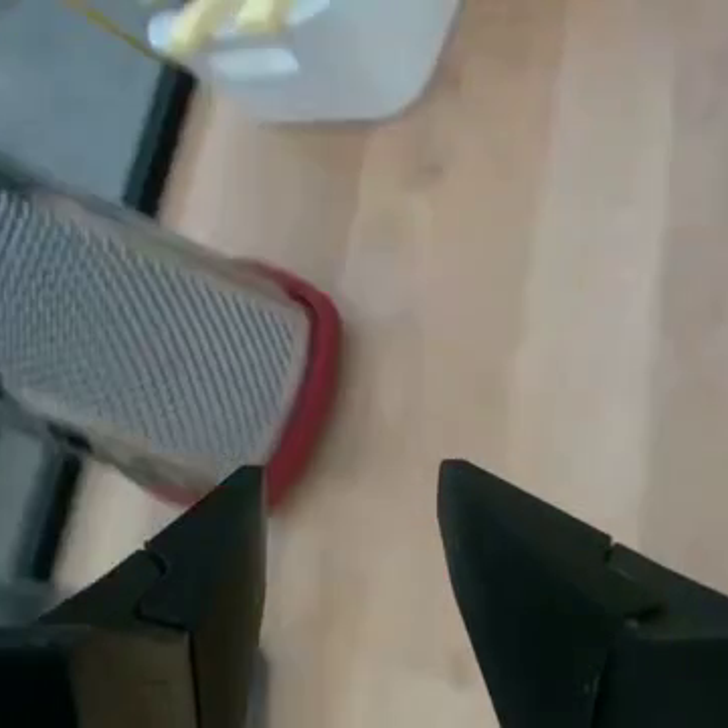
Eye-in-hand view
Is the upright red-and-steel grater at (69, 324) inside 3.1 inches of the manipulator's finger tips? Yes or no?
No
